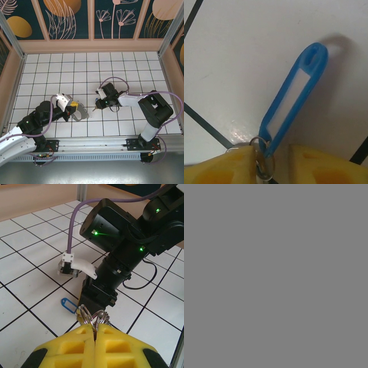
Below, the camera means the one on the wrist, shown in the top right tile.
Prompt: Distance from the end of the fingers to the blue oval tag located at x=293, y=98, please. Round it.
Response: Around 3 cm to the blue oval tag located at x=293, y=98.

